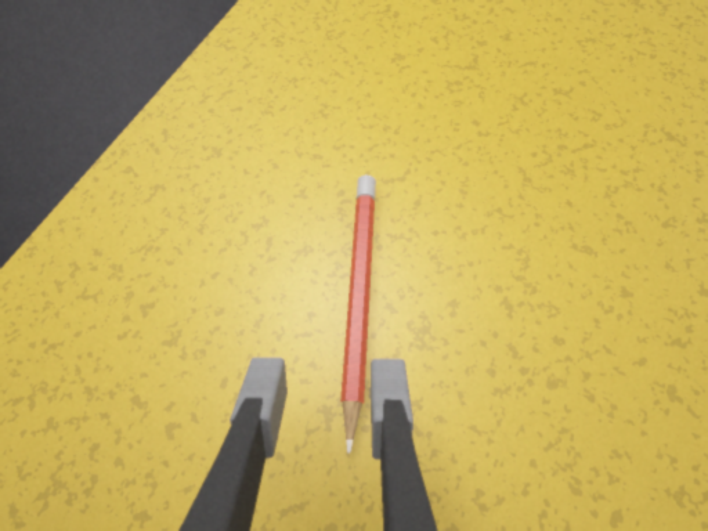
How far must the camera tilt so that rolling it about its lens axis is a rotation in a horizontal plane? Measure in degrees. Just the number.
26
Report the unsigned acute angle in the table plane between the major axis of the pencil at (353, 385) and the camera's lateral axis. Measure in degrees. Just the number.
86
